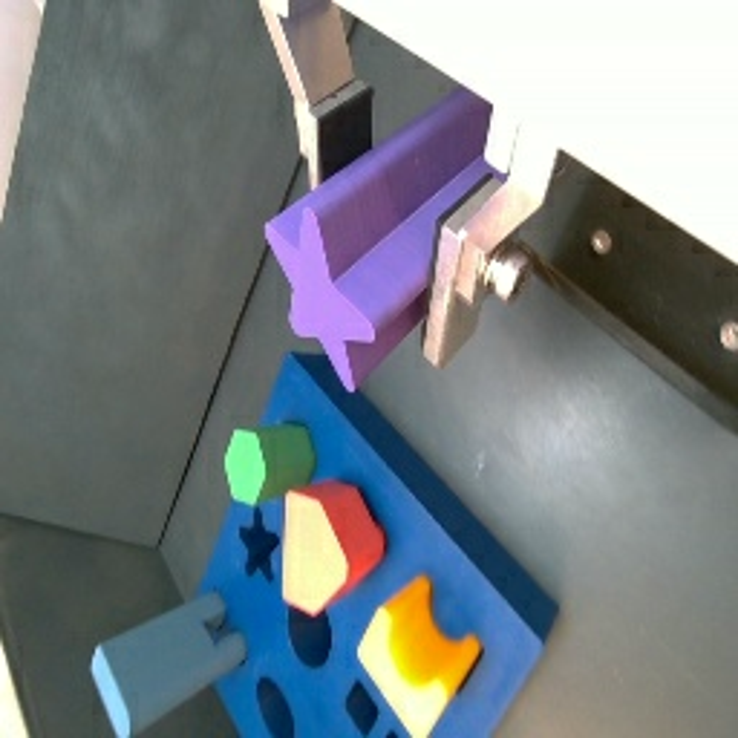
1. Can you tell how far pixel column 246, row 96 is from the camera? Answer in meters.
0.379 meters, roughly.
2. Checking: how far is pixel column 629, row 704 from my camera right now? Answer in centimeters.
The camera is 26.7 centimeters from pixel column 629, row 704.
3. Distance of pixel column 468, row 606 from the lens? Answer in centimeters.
27.1 centimeters.
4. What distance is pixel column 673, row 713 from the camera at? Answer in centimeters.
It's about 25.6 centimeters away.
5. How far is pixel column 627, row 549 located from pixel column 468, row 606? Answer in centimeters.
About 9.9 centimeters, straight-line.
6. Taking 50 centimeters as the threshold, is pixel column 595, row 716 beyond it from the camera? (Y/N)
N
